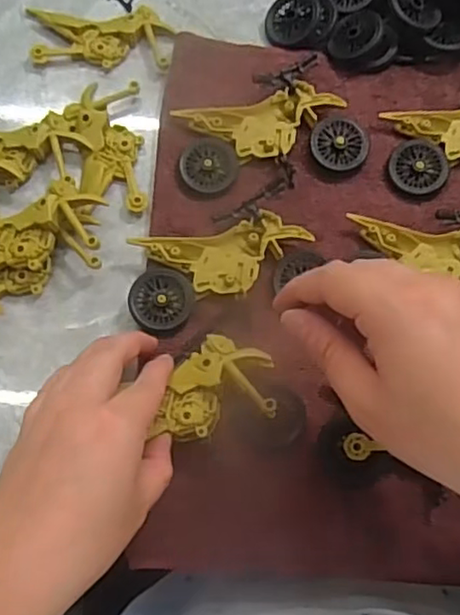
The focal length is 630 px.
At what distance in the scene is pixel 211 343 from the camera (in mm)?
341

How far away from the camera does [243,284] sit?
37.0 cm

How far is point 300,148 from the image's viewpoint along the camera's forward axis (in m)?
0.410

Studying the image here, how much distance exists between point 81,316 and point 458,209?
0.781 ft

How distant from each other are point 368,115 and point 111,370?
248 mm

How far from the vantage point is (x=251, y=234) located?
38.1cm

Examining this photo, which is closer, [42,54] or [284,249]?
[284,249]

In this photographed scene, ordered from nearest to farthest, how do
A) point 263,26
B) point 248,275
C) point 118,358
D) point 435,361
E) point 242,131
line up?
1. point 435,361
2. point 118,358
3. point 248,275
4. point 242,131
5. point 263,26

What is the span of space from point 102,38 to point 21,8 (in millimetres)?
67

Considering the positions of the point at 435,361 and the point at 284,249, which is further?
the point at 284,249

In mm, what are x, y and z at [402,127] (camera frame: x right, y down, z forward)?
(111, -115, 419)

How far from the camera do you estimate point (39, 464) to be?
0.847ft

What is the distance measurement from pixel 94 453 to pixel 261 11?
0.346 m

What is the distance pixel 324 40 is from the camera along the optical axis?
0.444 m

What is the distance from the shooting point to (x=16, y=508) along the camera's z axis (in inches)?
9.78

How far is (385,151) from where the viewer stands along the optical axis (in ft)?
1.357

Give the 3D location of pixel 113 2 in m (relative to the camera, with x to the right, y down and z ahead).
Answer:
(-0.083, -0.214, 0.459)

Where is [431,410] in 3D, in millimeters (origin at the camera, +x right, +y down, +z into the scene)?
(74, 38, 230)

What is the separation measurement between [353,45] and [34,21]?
0.221 metres

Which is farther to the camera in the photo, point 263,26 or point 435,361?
point 263,26

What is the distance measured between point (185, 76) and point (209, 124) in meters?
0.042

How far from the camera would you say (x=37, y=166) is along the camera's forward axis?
404mm

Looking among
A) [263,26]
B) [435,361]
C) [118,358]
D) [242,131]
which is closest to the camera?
[435,361]
